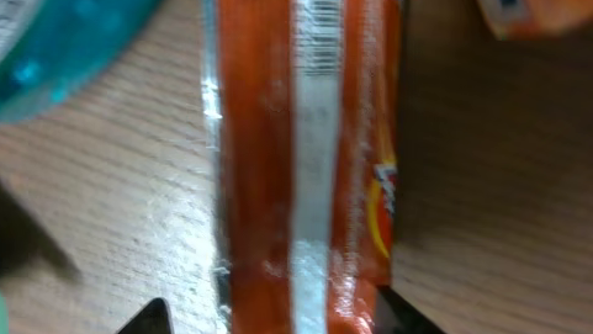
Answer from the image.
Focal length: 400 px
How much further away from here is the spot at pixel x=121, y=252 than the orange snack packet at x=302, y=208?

Around 2.7 cm.

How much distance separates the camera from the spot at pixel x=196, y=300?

Around 12.1 cm.

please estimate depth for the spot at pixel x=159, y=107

Around 10.9 cm.

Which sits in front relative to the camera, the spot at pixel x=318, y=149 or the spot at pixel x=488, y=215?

The spot at pixel x=318, y=149.

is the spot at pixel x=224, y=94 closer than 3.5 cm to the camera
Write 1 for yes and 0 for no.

0

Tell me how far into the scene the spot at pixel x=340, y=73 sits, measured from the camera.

Around 8.6 cm.

